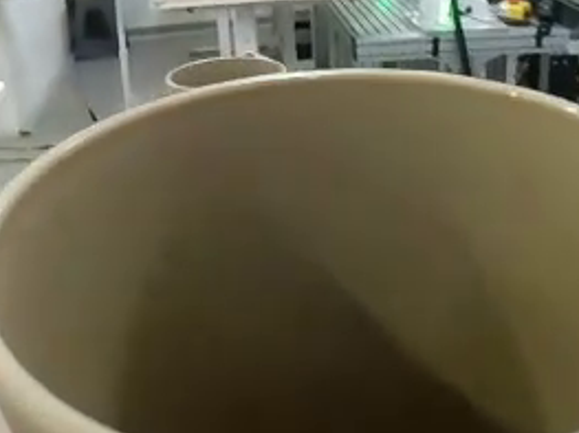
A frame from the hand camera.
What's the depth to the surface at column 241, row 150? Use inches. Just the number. 4.4
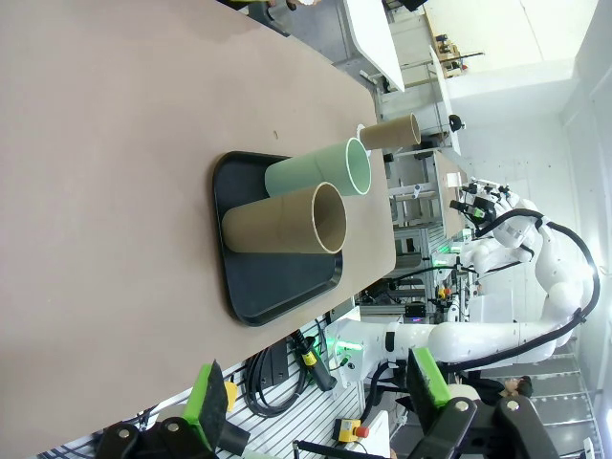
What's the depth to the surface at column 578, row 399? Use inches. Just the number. 116.6
